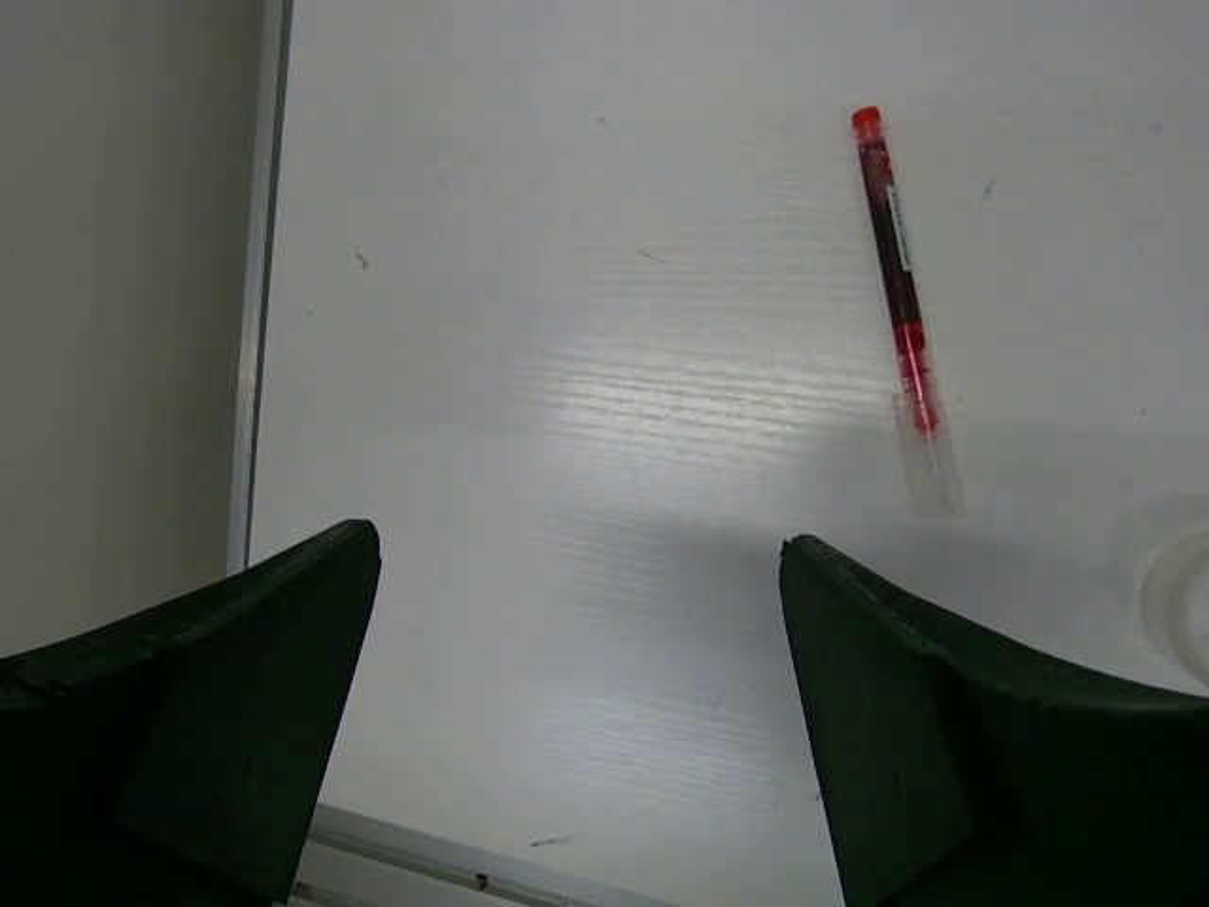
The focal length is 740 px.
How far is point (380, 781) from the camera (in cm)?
32.0
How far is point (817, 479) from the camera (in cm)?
26.3
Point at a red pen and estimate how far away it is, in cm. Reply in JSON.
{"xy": [930, 463], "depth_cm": 25.2}
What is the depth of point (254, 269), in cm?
34.2
